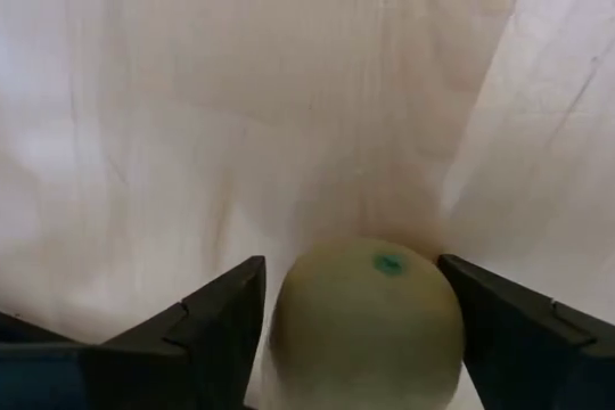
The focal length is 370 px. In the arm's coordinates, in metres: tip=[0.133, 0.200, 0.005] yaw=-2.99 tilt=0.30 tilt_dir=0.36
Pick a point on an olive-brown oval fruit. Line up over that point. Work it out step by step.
Olive-brown oval fruit: at (365, 325)
Going straight down, the gripper lands at: (350, 270)
Gap right in the image ~ 0.009 m
Gap up in the image ~ 0.007 m (as if seen from straight overhead; perspective puts the point's pixel below the landing spot)
Image right, in the arm's axes = (cos(yaw), sin(yaw)) = (cos(-2.99), sin(-2.99)) = (-0.989, -0.151)
Image up, in the arm's axes = (-sin(yaw), cos(yaw)) = (0.151, -0.989)
Move = gap right * image right + gap up * image up = 0.009 * (-0.989, -0.151) + 0.007 * (0.151, -0.989) = (-0.008, -0.008) m
Goal = tip + move = (0.133, 0.200) + (-0.008, -0.008) = (0.125, 0.192) m
Length of the move = sqrt((-0.008)**2 + (-0.008)**2) = 0.011 m
Lined up before moving (within 0.02 m)? 0.011 < 0.02, so yes
